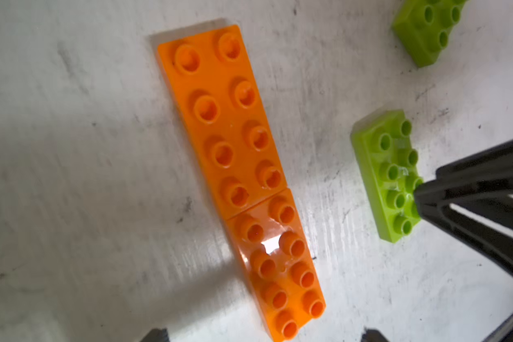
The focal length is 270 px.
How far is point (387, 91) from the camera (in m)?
0.151
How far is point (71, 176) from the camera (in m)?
0.093
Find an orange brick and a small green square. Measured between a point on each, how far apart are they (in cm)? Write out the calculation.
Orange brick: at (265, 231), depth ≈ 11.7 cm
Small green square: at (428, 14), depth ≈ 14.3 cm
Offset across the image ≈ 13.3 cm
Depth offset = 14.3 − 11.7 = 2.6 cm
Straight-line distance = √(offset across the image² + depth offset²) = √(13.3² + 2.6²) = 13.6 cm
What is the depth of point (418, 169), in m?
0.171
